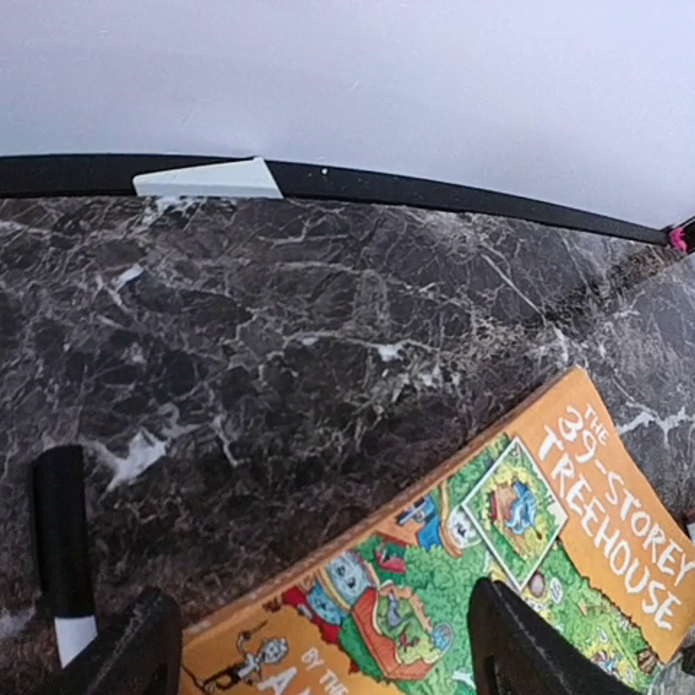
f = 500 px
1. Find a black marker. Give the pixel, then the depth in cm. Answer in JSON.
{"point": [60, 537], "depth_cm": 10}
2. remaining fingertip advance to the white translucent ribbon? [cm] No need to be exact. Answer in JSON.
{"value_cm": null}
